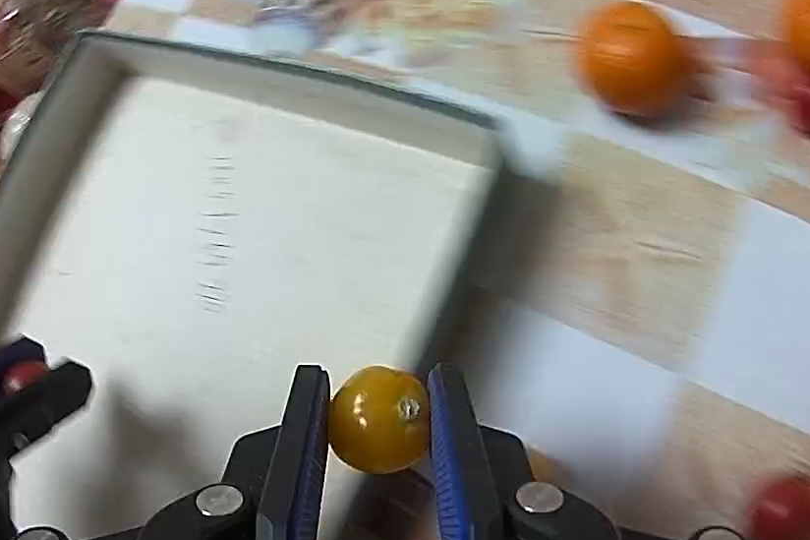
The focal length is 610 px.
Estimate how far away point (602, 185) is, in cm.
19.1
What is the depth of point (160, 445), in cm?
20.8
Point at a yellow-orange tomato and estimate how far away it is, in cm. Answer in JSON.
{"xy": [380, 415], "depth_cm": 10.8}
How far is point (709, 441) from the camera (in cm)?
15.5
